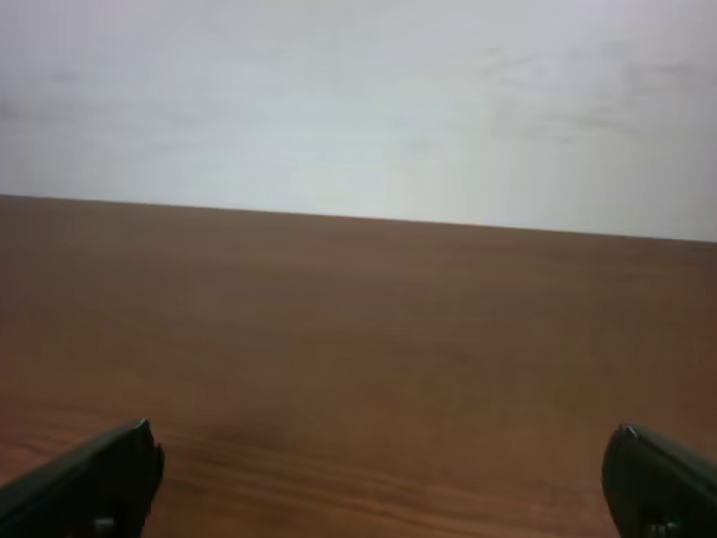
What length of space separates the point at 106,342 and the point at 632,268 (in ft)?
1.707

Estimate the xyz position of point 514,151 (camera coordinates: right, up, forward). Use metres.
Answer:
(0.188, 0.141, 0.573)

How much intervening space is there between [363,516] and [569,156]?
1.533 ft

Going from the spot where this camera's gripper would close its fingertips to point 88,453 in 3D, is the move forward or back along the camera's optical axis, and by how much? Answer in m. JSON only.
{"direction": "back", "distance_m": 0.018}

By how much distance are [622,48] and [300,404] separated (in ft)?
1.586

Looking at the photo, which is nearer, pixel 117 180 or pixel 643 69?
pixel 643 69

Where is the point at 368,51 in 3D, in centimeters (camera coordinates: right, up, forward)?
(1.2, 25.3, 56.2)

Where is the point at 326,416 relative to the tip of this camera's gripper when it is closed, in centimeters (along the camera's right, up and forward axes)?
(-2.6, -6.8, 24.3)

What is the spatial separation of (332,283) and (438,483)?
25.1cm

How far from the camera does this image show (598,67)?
20.11 inches

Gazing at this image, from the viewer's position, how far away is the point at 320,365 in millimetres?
386

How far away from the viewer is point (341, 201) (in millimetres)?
653

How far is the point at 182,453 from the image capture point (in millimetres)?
313

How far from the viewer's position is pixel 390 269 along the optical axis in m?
0.519

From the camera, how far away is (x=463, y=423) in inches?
12.82

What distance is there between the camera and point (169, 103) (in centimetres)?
64.5

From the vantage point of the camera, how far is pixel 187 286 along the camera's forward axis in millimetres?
500

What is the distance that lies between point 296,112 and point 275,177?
93 mm

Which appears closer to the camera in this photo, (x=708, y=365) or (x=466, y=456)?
(x=466, y=456)

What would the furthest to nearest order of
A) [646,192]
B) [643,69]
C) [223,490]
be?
1. [646,192]
2. [643,69]
3. [223,490]

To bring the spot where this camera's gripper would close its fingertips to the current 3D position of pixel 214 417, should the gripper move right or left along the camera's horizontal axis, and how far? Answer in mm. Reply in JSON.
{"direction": "left", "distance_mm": 104}

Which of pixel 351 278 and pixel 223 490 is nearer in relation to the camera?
pixel 223 490

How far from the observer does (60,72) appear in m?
0.659

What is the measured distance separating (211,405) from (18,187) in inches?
24.55

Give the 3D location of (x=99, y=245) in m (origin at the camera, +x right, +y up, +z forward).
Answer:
(-0.310, 0.028, 0.594)

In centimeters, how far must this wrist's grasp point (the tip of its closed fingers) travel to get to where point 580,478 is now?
24.6

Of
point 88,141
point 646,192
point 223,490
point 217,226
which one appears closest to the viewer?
point 223,490
